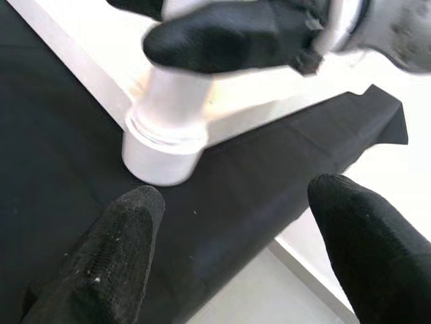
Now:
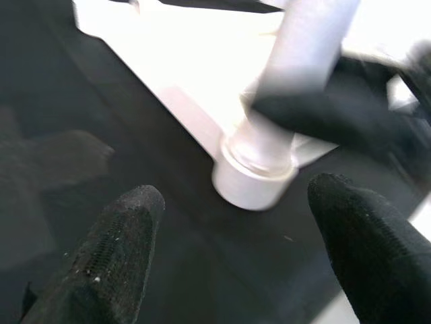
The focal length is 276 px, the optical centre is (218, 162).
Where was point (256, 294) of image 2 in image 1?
[156, 266]
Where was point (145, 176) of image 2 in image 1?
[42, 145]
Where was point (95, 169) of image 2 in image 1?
out of view
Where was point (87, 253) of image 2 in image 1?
on the gripper
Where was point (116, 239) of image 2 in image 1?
on the gripper
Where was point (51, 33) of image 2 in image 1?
out of view
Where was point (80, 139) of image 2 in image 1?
out of view
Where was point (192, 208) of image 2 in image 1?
[95, 180]
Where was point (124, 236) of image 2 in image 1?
on the gripper
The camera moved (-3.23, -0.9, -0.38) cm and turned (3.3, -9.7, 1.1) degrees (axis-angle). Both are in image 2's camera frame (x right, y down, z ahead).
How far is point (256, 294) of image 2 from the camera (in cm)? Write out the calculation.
Match in image 1: (156, 266)
Lens distortion: small
Without the rotation = (156, 266) rotated by (-3.3, 9.7, -1.1) degrees = (205, 283)
Disparity in x = 205 - 256 = -51 px
Pixels from centre = 205 - 218 = -13 px
Depth = (focal length * move right - pixels from centre * move ahead) / disparity = (276 * (-3.23) - (-13) * (-0.38)) / (-51) = (-891.48 - 4.94) / (-51) = -896.42 / (-51) = 17.6 cm
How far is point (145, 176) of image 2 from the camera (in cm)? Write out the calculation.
Match in image 1: (42, 145)
Lens distortion: small
Without the rotation = (42, 145) rotated by (-3.3, 9.7, -1.1) degrees = (102, 164)
Disparity in x = 102 - 145 = -43 px
Pixels from centre = 102 - 218 = -116 px
Depth = (focal length * move right - pixels from centre * move ahead) / disparity = (276 * (-3.23) - (-116) * (-0.38)) / (-43) = (-891.48 - 44.08) / (-43) = -935.56 / (-43) = 21.8 cm
